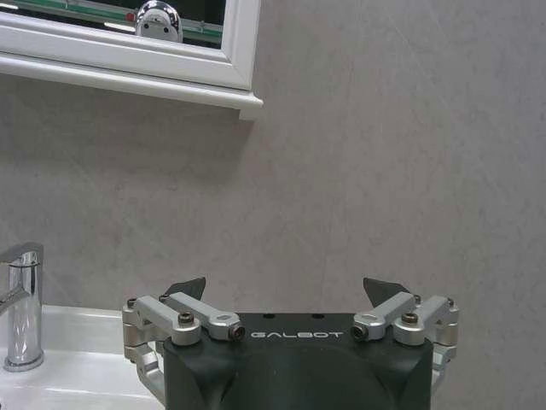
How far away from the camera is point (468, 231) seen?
615 mm

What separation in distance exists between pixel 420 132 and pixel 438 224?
6.70 inches

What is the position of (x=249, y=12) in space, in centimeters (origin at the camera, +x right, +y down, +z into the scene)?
(-2.5, -26.2, 44.5)

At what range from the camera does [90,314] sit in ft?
1.81

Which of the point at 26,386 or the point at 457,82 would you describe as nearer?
the point at 26,386

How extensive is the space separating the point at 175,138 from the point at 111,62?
15.0 cm

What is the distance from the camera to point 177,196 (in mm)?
563

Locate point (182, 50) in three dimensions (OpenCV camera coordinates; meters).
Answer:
(-0.113, -0.208, 0.441)

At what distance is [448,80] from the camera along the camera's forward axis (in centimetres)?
58.1

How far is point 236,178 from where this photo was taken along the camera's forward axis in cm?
56.9

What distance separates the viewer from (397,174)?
23.26 inches

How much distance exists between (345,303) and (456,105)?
0.41 meters

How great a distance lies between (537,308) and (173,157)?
743mm

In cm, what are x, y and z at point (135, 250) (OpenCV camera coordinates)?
(-22.7, 7.5, 56.8)

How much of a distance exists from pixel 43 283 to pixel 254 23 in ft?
1.74

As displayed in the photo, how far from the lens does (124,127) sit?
542 millimetres

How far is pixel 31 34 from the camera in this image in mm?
418

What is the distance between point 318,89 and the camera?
1.843ft

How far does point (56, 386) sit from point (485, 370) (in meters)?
0.76

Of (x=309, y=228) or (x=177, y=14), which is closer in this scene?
(x=177, y=14)
